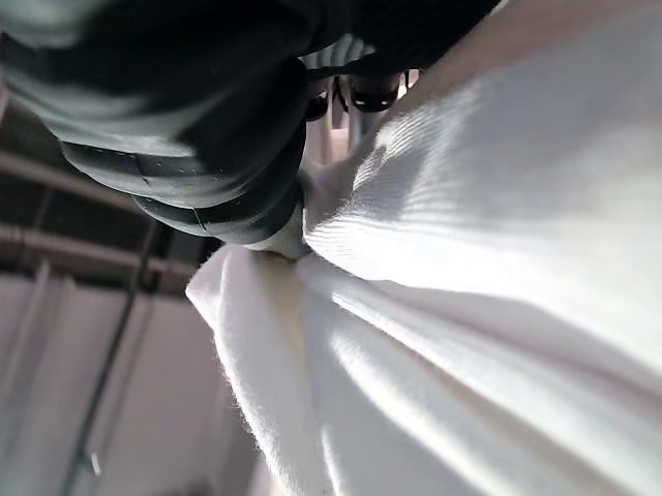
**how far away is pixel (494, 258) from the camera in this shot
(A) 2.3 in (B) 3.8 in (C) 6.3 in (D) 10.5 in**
(A)

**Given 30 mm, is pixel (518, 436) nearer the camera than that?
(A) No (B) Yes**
(A)

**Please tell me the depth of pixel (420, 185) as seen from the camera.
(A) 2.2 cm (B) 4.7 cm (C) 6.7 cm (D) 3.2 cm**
(C)

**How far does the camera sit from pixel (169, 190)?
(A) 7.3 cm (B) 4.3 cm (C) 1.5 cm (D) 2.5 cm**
(A)

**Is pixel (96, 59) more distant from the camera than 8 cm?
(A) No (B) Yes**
(A)

